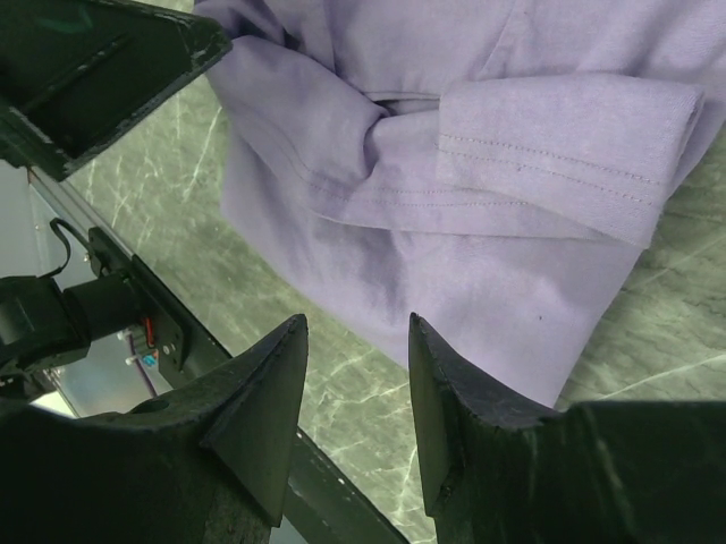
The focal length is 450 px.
Question: Right or left: which way to slide the gripper toward the purple cloth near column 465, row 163?
Answer: right

Question: Along the gripper's axis, how far is the purple cloth ahead of the jaws, in inches? Digits only.
Answer: 2.6

